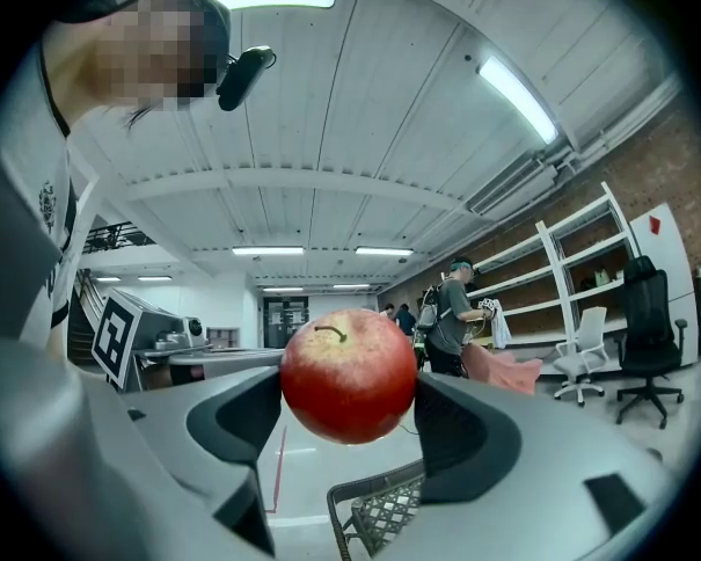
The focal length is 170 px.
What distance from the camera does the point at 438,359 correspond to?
3.964ft

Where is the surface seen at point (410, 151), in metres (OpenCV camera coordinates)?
(0.642, -1.386, 1.565)

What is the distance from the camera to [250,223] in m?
2.42

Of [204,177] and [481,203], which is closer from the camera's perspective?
[204,177]

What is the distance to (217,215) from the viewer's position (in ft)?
6.86

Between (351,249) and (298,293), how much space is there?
2.77 m

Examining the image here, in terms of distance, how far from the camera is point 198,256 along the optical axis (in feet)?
9.54

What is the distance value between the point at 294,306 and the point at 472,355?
489.6cm

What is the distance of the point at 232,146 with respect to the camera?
1.25 meters

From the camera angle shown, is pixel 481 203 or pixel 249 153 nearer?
pixel 249 153

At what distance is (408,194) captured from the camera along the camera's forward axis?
2.04 metres

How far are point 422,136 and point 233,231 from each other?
295.0 cm

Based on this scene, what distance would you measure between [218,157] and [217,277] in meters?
3.57

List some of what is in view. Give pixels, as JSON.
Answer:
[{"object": "apple", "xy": [348, 376]}]

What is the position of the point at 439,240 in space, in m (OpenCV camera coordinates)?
(1.989, -0.896, 3.594)

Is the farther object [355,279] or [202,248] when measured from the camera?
[355,279]

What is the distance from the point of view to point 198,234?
7.833ft

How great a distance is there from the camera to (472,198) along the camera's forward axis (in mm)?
2205
